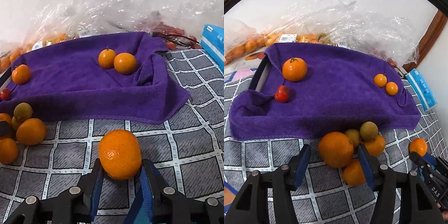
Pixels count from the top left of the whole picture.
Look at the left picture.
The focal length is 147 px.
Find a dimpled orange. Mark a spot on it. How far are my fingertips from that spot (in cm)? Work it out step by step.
Where the fingertips would meet: at (123, 166), depth: about 12.9 cm
Dimpled orange: at (120, 154), depth: about 9.7 cm
Forward = object depth - fingertip depth = 9.7 - 12.9 = -3.2 cm
Right of the fingertips: about -0.2 cm
Down from the fingertips: about -1.7 cm
Distance = sqrt(forward^2 + right^2 + down^2) = sqrt((-3.2)^2 + (-0.2)^2 + (-1.7)^2) = 3.6 cm
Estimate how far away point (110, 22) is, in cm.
27.3
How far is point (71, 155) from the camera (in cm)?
14.2
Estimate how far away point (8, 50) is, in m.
0.320
